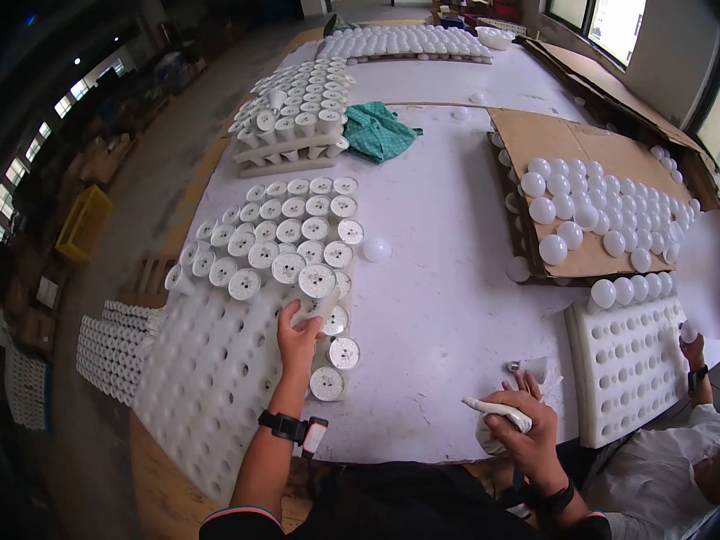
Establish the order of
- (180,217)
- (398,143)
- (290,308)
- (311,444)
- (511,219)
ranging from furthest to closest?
(180,217), (398,143), (511,219), (290,308), (311,444)

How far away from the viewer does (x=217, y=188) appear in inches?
36.13

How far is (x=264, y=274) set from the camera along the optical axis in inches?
22.12

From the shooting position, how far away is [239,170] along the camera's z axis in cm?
91.8

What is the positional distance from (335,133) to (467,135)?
1.594 ft

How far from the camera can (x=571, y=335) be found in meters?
0.52

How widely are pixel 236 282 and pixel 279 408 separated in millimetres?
262

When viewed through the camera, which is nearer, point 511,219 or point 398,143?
point 511,219

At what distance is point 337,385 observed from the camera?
1.631 feet

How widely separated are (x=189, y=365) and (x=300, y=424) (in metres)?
0.32

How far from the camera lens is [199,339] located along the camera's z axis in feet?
1.74

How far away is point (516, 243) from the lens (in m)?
0.66

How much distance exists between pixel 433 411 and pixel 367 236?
0.47 metres

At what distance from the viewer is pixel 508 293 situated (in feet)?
2.00

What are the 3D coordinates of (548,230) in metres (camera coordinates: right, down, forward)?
(0.423, -0.090, 0.514)

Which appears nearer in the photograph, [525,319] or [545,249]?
[545,249]

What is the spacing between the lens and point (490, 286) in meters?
0.63

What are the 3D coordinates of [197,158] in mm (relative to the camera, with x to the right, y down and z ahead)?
(-1618, -1091, 2224)

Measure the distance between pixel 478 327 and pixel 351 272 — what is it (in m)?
0.34

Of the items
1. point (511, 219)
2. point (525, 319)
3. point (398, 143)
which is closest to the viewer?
point (525, 319)

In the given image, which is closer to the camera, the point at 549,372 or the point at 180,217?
the point at 549,372

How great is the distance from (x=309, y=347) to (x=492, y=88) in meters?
1.50

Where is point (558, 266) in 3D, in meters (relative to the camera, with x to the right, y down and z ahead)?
(0.421, -0.007, 0.480)
